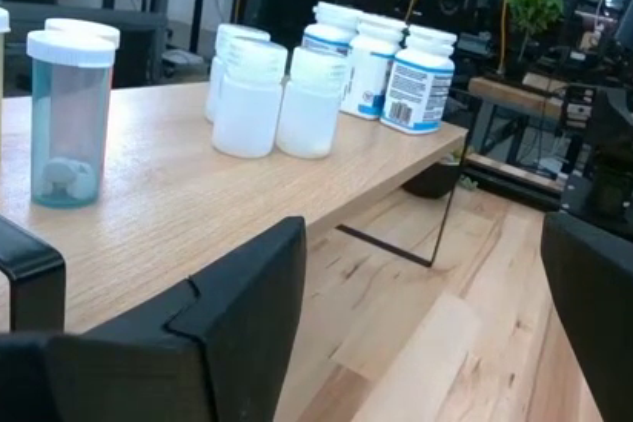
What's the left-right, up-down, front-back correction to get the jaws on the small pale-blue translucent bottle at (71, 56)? 11.2 cm to the left, 2.9 cm up and 6.7 cm forward, relative to the hand.
